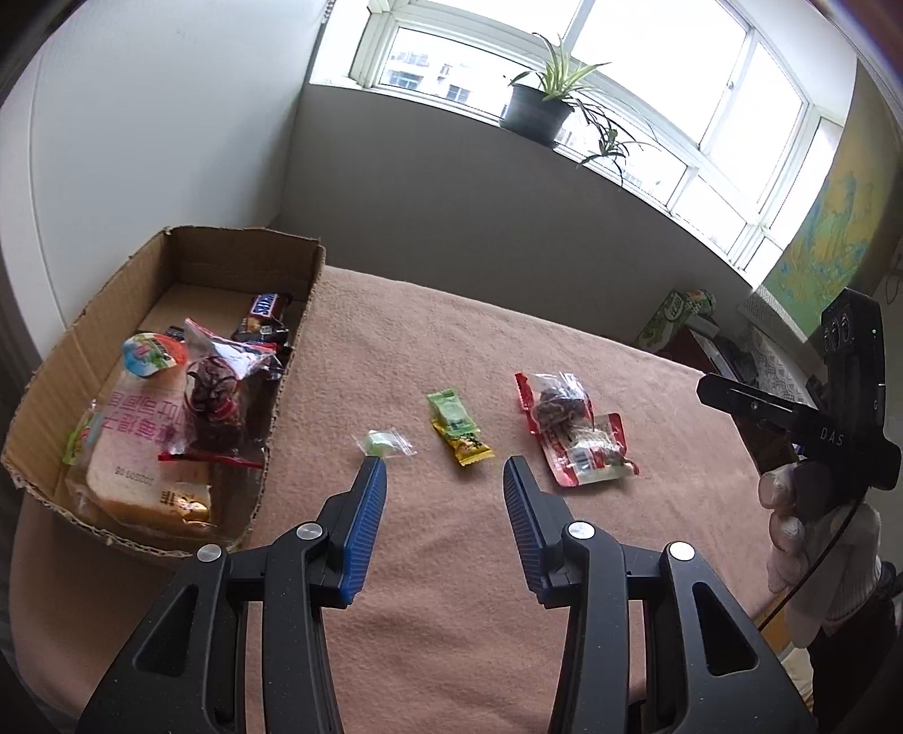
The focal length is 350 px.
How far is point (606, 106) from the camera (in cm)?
105.8
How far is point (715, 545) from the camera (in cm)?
24.9
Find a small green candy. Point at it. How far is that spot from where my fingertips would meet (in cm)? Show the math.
Where the fingertips would meet: pixel (444, 465), depth ≈ 13.1 cm
Small green candy: pixel (381, 444), depth ≈ 22.0 cm
Ahead = object depth − fingertip depth = 22.0 − 13.1 = 8.9 cm
Right of the fingertips ≈ -4.1 cm
Down from the fingertips ≈ 1.0 cm
Straight-line distance = √(ahead² + right² + down²) = √(8.9² + (-4.1)² + 1.0²) = 9.8 cm
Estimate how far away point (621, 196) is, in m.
0.70
